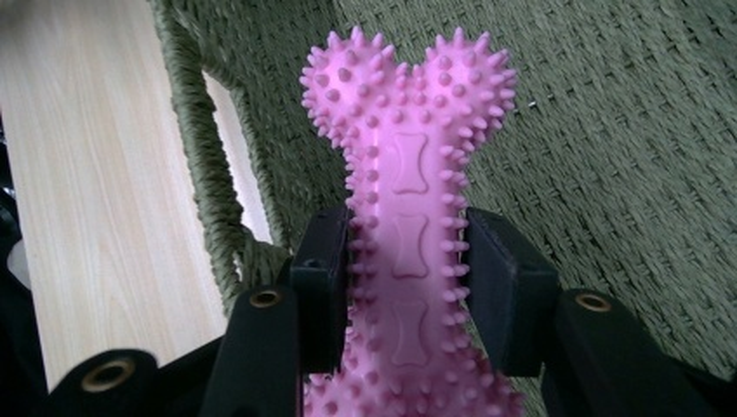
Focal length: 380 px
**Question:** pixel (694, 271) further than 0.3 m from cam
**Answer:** no

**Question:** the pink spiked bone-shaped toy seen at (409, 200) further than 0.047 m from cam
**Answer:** yes

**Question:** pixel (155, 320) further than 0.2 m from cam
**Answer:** yes

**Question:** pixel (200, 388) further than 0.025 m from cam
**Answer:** yes

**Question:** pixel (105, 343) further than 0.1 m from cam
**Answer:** yes

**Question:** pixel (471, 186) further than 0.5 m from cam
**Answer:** no

